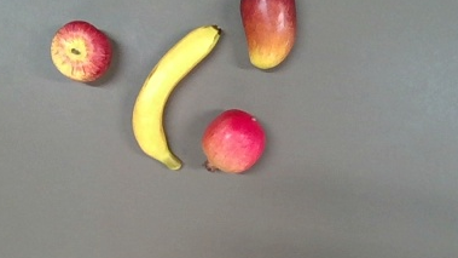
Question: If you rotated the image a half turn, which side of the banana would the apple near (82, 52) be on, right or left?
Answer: right

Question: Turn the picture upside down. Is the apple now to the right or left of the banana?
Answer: right

